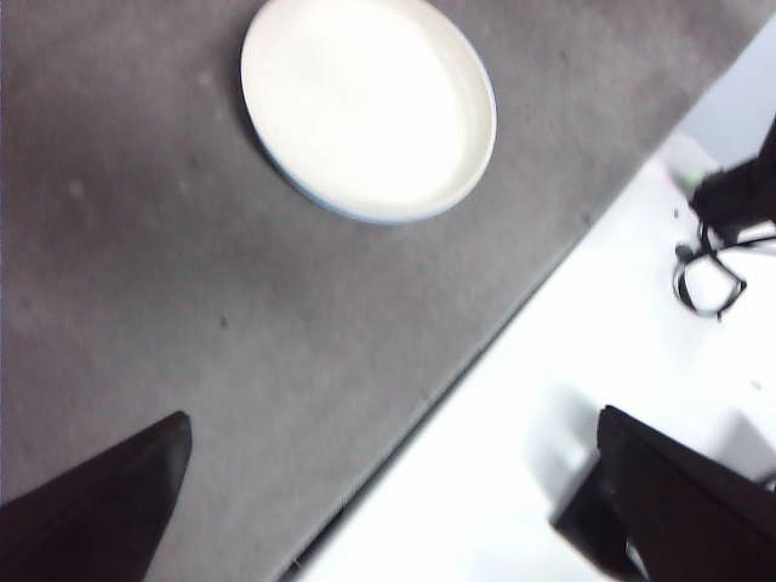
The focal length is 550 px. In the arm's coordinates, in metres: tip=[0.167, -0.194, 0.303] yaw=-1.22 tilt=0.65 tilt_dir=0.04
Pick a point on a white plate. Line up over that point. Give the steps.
White plate: at (369, 106)
Spot straight below the gripper: (306, 433)
Gap right in the picture ≈ 0.039 m
Gap up in the picture ≈ 0.255 m
Picture right, in the arm's axes = (cos(yaw), sin(yaw)) = (cos(-1.22), sin(-1.22)) = (0.344, -0.939)
Picture up, in the arm's axes = (-sin(yaw), cos(yaw)) = (0.939, 0.344)
Move = gap right × picture right + gap up × picture up = 0.039 × (0.344, -0.939) + 0.255 × (0.939, 0.344) = (0.253, 0.051) m
Target = tip + move = (0.167, -0.194) + (0.253, 0.051) = (0.420, -0.143) m
Length of the move = √(0.253² + 0.051²) = 0.258 m
Lined up to begin with (within 0.02 m)? 0.258 ≥ 0.02, so no
